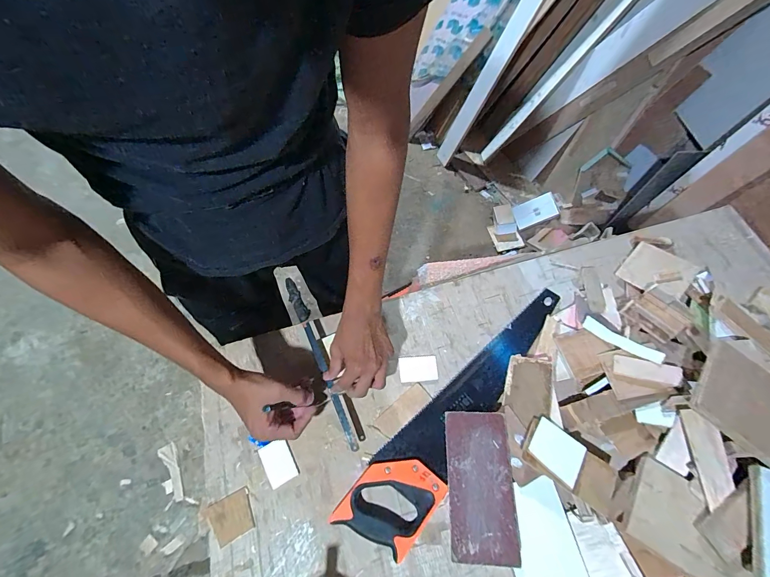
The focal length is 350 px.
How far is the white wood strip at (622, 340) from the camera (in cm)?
58.3
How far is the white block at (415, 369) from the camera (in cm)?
61.9
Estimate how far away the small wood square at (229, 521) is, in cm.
52.9
